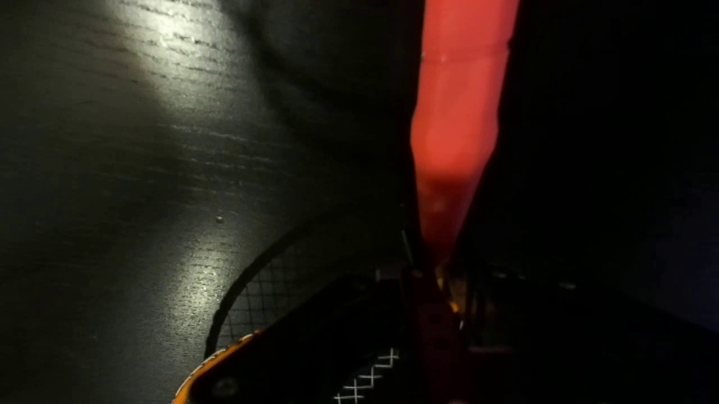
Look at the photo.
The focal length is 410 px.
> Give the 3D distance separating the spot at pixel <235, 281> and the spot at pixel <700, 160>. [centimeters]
23.8 cm.
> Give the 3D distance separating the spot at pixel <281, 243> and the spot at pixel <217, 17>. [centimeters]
10.9 cm.
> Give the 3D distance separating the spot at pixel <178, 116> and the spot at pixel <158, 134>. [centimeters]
1.4 cm.
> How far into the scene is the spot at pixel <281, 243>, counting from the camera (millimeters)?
216 mm.
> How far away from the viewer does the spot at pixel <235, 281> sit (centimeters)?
22.8 cm.
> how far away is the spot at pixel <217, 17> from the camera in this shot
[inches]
6.4 in.
